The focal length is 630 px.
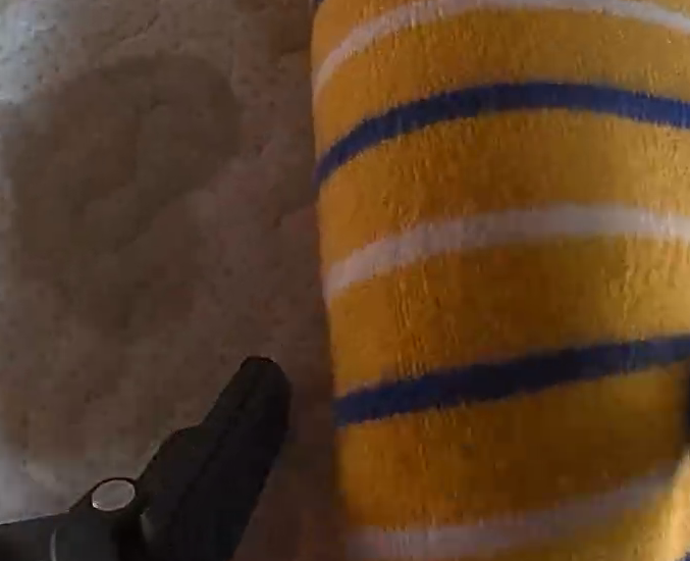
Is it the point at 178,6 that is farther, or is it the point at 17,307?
the point at 178,6

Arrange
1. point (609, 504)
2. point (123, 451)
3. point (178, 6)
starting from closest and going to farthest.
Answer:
1. point (609, 504)
2. point (123, 451)
3. point (178, 6)

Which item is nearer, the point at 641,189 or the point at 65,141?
the point at 641,189

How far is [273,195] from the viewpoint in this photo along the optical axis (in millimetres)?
149

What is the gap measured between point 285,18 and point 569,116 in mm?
102

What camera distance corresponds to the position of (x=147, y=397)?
0.424 ft

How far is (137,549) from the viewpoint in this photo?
7.5cm

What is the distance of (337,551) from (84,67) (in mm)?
131

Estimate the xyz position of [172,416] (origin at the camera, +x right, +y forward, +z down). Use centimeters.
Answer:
(-3.8, 12.9, 2.9)

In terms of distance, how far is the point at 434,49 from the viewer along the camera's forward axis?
0.097 meters

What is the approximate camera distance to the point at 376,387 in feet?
0.303

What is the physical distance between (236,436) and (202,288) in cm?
5.0

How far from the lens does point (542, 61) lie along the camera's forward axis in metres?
0.094

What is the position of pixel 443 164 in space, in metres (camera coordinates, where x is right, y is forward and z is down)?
(0.015, 0.092, -0.017)

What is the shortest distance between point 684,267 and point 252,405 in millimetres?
75

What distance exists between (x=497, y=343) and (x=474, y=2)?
5.8 cm

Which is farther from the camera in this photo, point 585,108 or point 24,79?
point 24,79

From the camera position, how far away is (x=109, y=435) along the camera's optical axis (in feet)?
0.410

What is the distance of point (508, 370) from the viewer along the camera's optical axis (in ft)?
0.277

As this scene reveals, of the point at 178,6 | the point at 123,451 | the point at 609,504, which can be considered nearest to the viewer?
the point at 609,504

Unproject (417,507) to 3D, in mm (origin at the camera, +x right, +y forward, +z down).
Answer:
(9, 85, 32)

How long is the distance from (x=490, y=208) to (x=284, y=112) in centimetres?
8.3

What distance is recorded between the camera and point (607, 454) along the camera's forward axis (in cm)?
8.2
